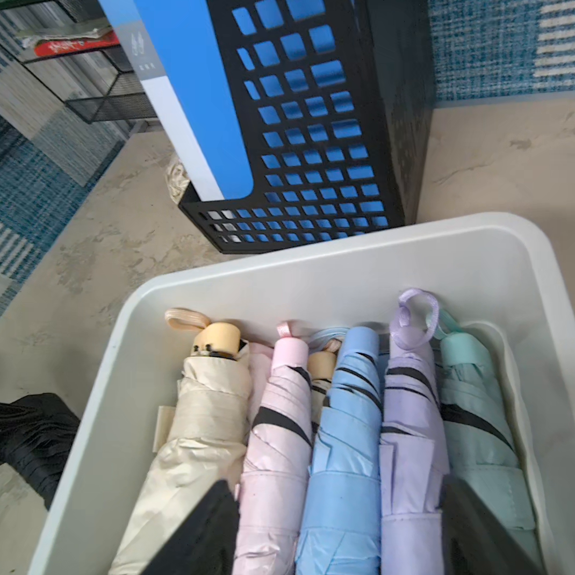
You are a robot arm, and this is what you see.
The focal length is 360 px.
How far past the fingertips, in the pointing direction, is the grey-white storage box at pixel [330, 251]? (in millimetres) Format: JSON
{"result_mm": 161}
left/right distance from the fingertips to the grey-white storage box at pixel [330, 251]
(in millimetres) Format: JSON Count right as positive.
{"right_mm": -7}
